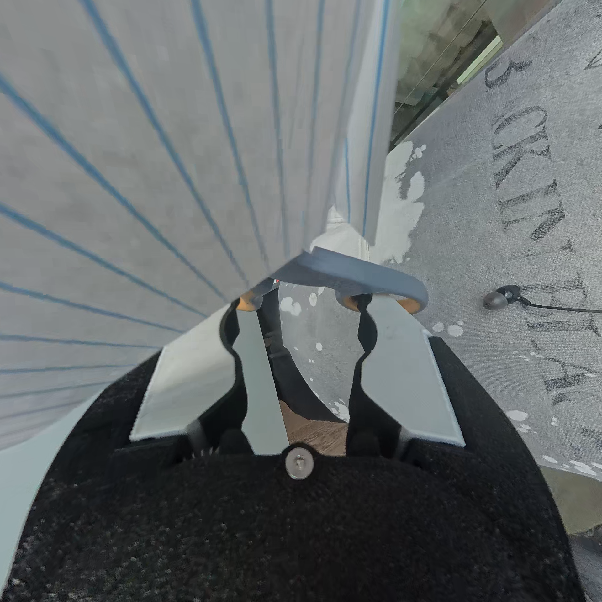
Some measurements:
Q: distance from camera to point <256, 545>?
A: I'd say 0.041 m.
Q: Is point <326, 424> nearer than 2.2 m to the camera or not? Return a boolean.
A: true
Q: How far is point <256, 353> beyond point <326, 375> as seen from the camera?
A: Around 0.198 m, I think.
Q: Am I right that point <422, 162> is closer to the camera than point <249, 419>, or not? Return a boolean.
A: true
